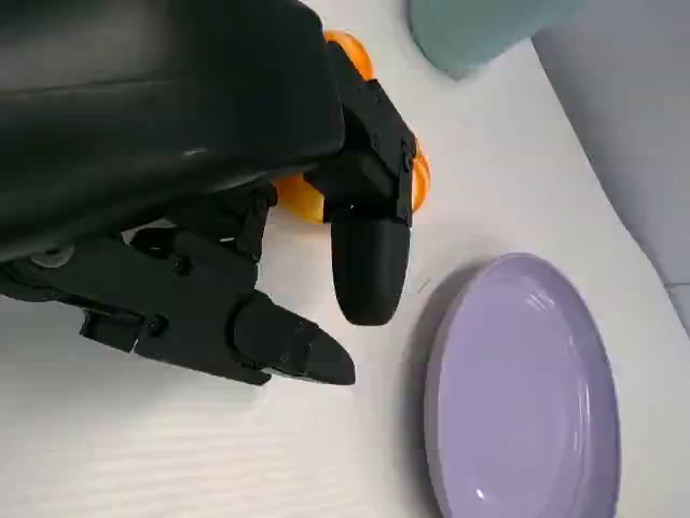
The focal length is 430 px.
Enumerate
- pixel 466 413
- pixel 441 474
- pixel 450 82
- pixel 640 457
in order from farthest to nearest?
pixel 640 457, pixel 450 82, pixel 466 413, pixel 441 474

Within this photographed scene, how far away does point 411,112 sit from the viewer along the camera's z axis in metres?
0.273

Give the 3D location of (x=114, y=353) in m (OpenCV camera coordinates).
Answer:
(-0.084, 0.033, 0.151)

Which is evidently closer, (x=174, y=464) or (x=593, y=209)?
(x=174, y=464)

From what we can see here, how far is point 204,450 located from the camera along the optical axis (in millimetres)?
162

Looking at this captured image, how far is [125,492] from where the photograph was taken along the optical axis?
14.4 cm

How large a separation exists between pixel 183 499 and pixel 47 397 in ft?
0.196

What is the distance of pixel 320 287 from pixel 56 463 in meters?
0.120

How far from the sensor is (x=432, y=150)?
0.279 m

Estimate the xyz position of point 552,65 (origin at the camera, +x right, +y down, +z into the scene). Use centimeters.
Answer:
(20.8, -20.2, 43.3)

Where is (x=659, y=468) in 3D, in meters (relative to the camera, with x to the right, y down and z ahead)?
(0.286, 0.194, 0.389)

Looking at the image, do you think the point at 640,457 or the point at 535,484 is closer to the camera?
the point at 535,484

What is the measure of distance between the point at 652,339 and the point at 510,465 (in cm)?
28.6

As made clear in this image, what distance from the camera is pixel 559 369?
307 millimetres

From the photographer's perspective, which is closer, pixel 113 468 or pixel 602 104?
pixel 113 468

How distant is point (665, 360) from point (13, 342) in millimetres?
550

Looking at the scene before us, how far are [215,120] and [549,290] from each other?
11.45 inches

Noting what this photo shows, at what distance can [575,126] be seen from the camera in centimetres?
45.2

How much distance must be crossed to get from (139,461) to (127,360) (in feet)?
0.117

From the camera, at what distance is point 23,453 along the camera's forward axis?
13.0 centimetres

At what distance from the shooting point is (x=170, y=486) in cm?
15.3

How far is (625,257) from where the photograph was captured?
43.8 centimetres

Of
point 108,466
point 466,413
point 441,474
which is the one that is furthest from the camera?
point 466,413
